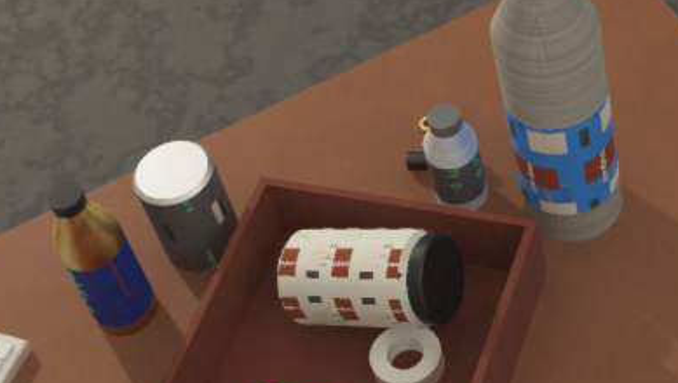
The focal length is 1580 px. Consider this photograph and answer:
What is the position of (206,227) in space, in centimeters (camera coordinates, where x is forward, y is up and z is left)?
(142.7, -3.2, 11.9)

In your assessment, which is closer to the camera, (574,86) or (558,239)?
(574,86)

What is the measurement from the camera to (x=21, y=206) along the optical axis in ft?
8.021

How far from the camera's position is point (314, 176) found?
151.9cm

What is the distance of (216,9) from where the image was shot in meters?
2.634

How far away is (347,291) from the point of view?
1.319m

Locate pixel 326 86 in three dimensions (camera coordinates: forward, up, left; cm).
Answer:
(159.2, 10.6, 1.2)

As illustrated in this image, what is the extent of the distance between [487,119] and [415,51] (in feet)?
0.408

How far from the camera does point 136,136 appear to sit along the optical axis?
2.487 m

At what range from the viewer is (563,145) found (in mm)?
1304

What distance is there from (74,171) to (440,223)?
1.201m

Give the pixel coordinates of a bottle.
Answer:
[100,262]

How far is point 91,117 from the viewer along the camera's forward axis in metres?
2.535

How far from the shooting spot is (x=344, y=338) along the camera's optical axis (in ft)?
4.562

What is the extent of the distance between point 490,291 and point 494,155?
0.518ft

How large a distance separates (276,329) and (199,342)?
0.289 ft
